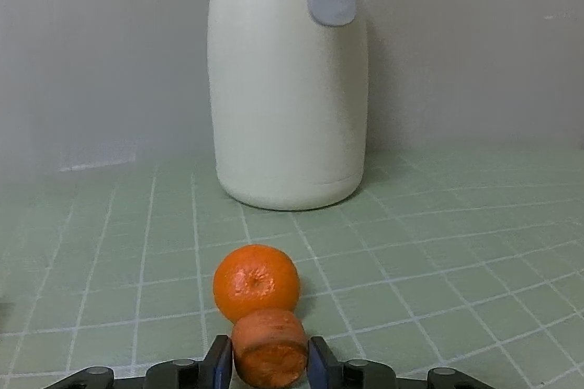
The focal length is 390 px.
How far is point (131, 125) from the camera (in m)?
0.348
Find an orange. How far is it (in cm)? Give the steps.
Pixel: (257, 276)
Edges: (213, 289), (296, 272)
Apparent size = sqrt((296 - 213)**2 + (289 - 272)**2) = 85 px
Physical size ~ 3.9 cm
Depth = focal length * physical size / apparent size = 390 * 3.9 / 85 = 17.9 cm
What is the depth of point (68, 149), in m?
0.347
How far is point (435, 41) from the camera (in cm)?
34.6
